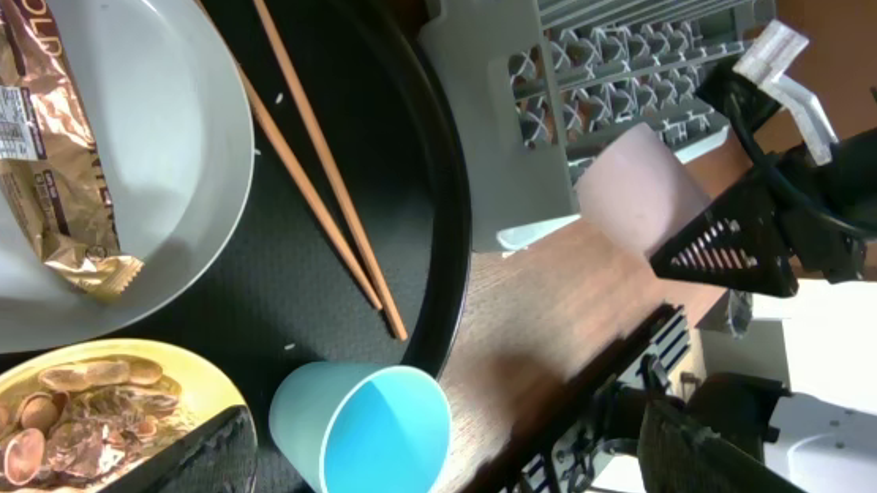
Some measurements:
Q: In the camera image, which one lacks the other on its right side: the gold-brown wrapper at [30, 124] or the cup at [361, 414]?
A: the cup
Q: From the viewpoint of someone looking back toward the camera, is the cup at [361, 414] right of the gold-brown wrapper at [30, 124]?
A: no
